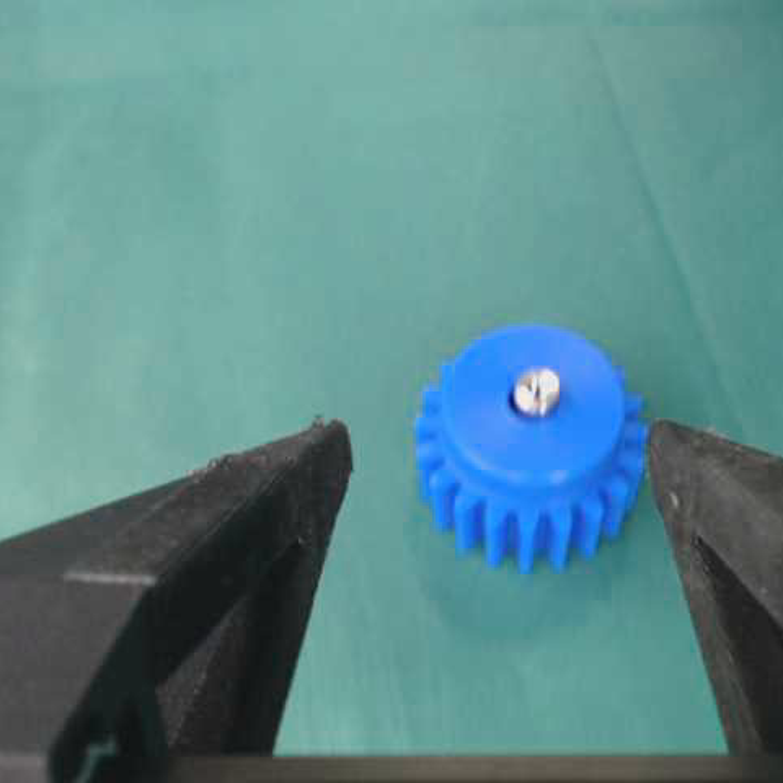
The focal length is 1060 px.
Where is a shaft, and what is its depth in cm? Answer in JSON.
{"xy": [537, 390], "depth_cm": 27.5}
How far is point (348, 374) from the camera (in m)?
0.333
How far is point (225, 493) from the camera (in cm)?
11.6
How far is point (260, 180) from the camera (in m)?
0.375
